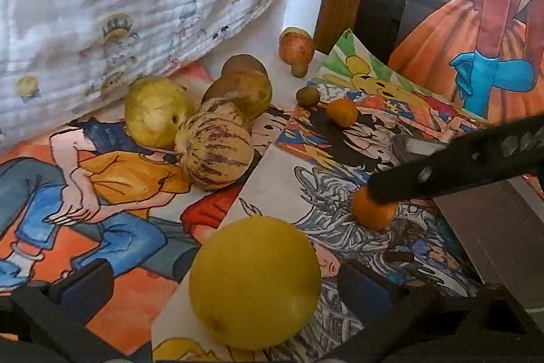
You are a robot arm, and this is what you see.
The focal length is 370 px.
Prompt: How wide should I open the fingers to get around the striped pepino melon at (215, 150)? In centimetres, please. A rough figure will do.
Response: 5

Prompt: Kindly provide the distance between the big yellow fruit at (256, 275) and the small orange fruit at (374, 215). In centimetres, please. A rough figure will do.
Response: 14

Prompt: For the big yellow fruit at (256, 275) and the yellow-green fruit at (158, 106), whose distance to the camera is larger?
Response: yellow-green fruit

